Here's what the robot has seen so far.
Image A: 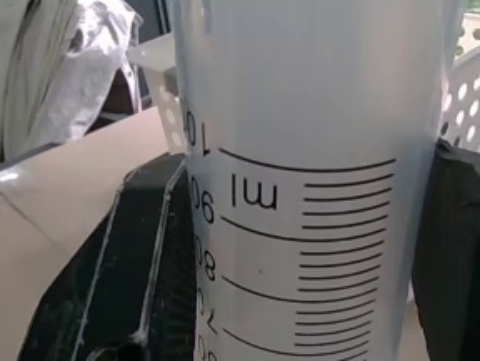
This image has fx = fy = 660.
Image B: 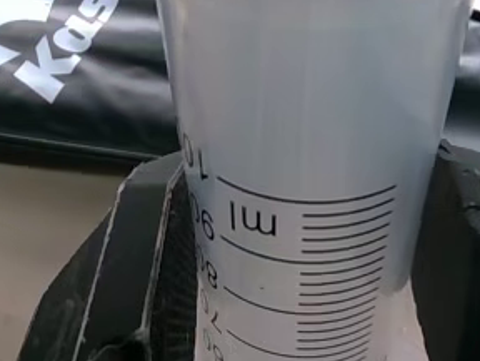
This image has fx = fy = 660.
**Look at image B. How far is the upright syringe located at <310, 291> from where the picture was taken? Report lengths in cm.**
It's roughly 8.7 cm from the lens.

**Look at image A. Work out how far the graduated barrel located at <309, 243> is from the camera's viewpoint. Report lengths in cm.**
Estimated at 8.0 cm.

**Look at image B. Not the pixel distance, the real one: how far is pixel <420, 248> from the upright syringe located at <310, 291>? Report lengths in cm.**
1.7 cm or so.

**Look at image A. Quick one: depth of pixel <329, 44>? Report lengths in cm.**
Somewhere near 6.9 cm.

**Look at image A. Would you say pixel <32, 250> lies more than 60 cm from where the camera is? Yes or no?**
no

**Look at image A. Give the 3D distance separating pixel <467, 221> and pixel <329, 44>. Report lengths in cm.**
approx 2.4 cm

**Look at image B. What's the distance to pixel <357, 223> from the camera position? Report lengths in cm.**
Roughly 8.0 cm from the viewpoint.

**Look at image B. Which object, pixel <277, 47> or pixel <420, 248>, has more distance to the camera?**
Pixel <420, 248> is further.

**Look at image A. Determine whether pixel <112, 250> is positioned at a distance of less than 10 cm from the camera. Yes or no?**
yes

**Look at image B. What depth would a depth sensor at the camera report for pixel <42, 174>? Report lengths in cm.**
29.1 cm from the camera.

